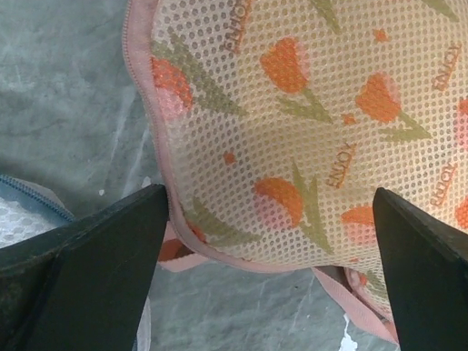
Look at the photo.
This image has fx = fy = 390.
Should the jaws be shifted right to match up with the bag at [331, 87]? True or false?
true
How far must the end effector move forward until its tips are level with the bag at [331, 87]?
39 mm more.
